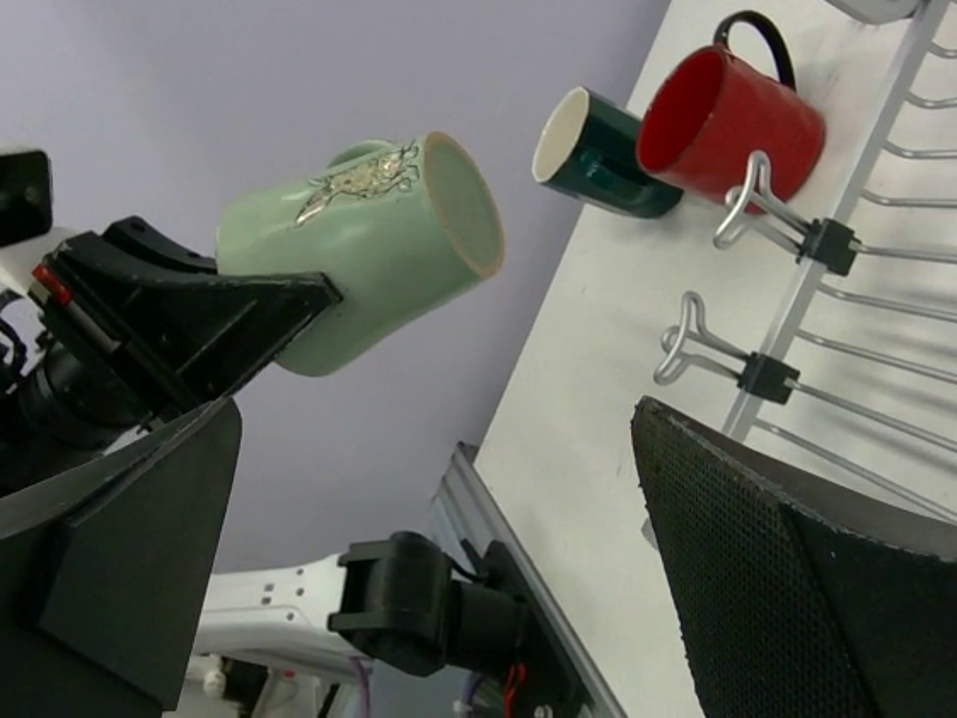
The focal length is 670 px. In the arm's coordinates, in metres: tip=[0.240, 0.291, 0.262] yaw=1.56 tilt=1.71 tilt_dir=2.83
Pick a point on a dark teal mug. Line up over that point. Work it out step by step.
Dark teal mug: pixel (604, 157)
Where the gripper would land: right of the image
Gap right in the image ≈ -0.007 m
Gap up in the image ≈ 0.388 m
Image right, in the arm's axes = (cos(yaw), sin(yaw)) = (cos(1.56), sin(1.56)) = (0.011, 1.000)
Image up, in the arm's axes = (-sin(yaw), cos(yaw)) = (-1.000, 0.011)
Move = gap right * image right + gap up * image up = -0.007 * (0.011, 1.000) + 0.388 * (-1.000, 0.011) = (-0.388, -0.003) m
Target = tip + move = (0.240, 0.291) + (-0.388, -0.003) = (-0.148, 0.288) m
Distance to move = sqrt((-0.388)^2 + (-0.003)^2) = 0.388 m
Lined up already (within 0.02 m)? 0.388 >= 0.02, so no
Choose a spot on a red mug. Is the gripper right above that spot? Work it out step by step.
Red mug: pixel (727, 104)
Where the gripper would land: right of the image
Gap right in the image ≈ 0.071 m (measured in the arm's xy plane; from this camera angle, the point appears left of the landing spot)
Gap up in the image ≈ 0.286 m
Image right, in the arm's axes = (cos(yaw), sin(yaw)) = (cos(1.56), sin(1.56)) = (0.011, 1.000)
Image up, in the arm's axes = (-sin(yaw), cos(yaw)) = (-1.000, 0.011)
Move = gap right * image right + gap up * image up = 0.071 * (0.011, 1.000) + 0.286 * (-1.000, 0.011) = (-0.285, 0.074) m
Target = tip + move = (0.240, 0.291) + (-0.285, 0.074) = (-0.045, 0.365) m
Distance to move = sqrt((-0.285)^2 + 0.074^2) = 0.294 m
Lined up (within 0.02 m)? 0.294 >= 0.02, so no
